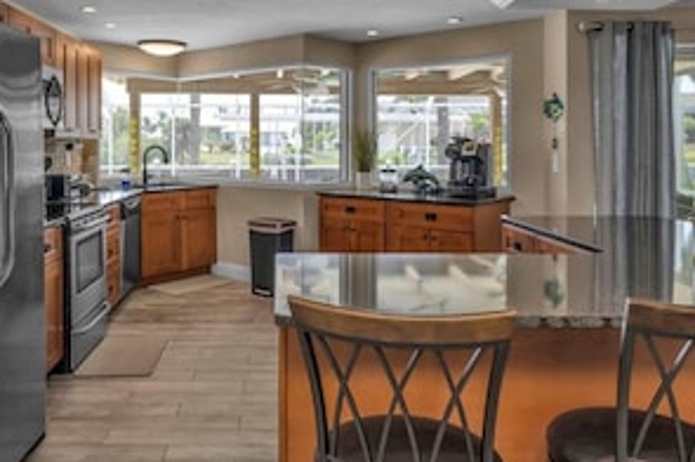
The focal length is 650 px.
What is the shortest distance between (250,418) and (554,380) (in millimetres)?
1757

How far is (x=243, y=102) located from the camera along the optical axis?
6.78 m

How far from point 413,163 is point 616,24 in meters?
2.28

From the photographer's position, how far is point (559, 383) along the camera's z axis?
2.12m

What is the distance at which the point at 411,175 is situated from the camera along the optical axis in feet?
19.6

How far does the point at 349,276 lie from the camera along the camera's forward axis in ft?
7.52

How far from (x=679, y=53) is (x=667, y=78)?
1.69ft

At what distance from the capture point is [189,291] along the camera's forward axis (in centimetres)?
604

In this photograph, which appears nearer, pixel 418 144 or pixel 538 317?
pixel 538 317

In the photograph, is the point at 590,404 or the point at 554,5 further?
the point at 554,5

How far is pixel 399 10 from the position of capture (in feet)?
16.6

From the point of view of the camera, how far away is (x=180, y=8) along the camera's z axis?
15.4 feet

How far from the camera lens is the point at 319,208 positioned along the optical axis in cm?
622

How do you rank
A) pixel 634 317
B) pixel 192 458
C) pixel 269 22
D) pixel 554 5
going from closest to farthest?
pixel 634 317
pixel 192 458
pixel 554 5
pixel 269 22

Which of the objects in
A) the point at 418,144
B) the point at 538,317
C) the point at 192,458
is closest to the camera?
the point at 538,317

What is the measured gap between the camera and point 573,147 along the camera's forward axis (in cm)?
510

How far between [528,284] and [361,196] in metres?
3.66

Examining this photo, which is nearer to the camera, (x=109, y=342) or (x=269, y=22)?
(x=109, y=342)

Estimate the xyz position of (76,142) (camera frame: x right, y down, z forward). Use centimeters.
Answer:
(-245, -80, 561)

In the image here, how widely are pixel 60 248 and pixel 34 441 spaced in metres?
1.18

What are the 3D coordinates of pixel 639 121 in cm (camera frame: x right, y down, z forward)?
(210, -83, 499)

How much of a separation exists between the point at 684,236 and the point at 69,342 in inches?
133

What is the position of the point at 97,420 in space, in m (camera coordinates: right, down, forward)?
(-1.26, 0.93, 3.29)
